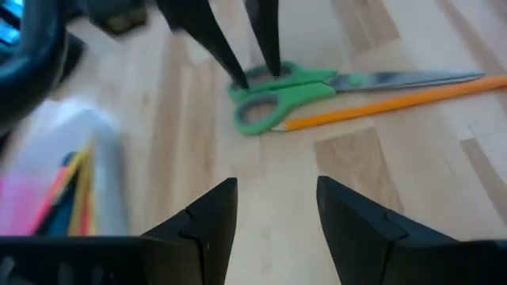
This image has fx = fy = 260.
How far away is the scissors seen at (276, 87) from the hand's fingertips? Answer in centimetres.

14.3

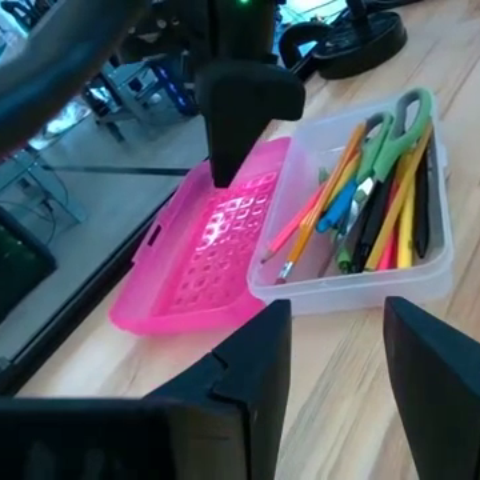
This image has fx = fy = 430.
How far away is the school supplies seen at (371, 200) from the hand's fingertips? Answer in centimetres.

21.8

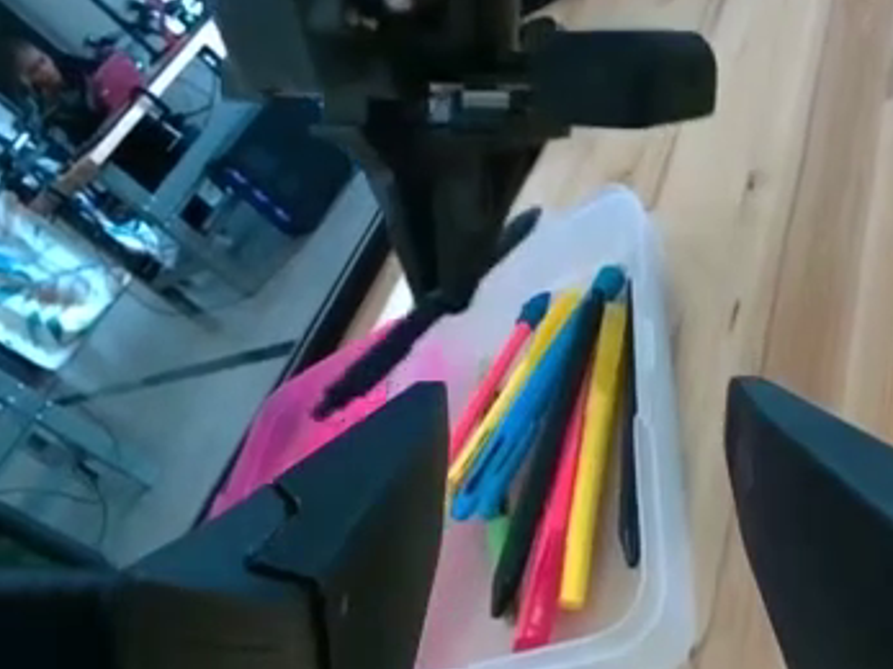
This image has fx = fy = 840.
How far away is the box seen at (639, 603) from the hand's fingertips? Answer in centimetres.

16.1

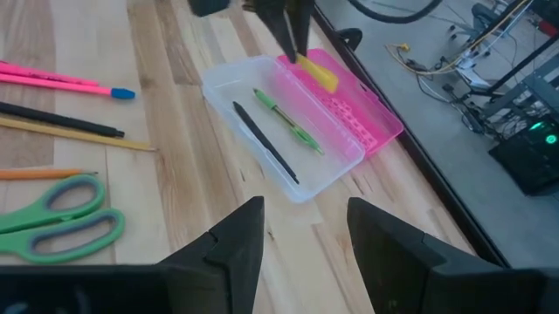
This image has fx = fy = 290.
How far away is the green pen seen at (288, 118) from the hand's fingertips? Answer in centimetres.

30.6

